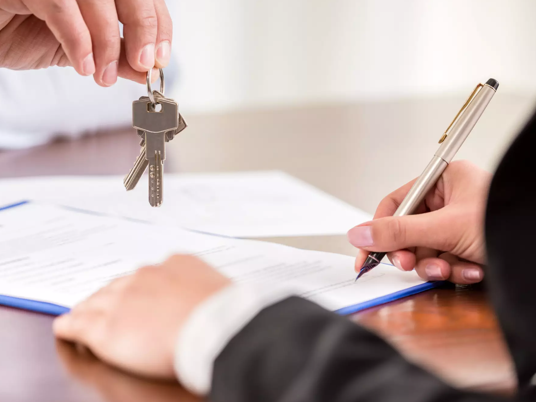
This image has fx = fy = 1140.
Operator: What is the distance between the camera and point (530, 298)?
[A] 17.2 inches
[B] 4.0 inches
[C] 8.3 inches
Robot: A
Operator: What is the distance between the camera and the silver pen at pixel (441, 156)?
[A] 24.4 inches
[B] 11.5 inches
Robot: A
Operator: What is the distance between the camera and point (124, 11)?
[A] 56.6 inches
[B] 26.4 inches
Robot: B
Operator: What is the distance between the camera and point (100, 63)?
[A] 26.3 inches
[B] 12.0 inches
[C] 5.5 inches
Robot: A
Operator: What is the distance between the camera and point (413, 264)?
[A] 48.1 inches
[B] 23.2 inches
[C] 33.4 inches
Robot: B
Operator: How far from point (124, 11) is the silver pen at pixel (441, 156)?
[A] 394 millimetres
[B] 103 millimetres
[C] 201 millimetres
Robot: C
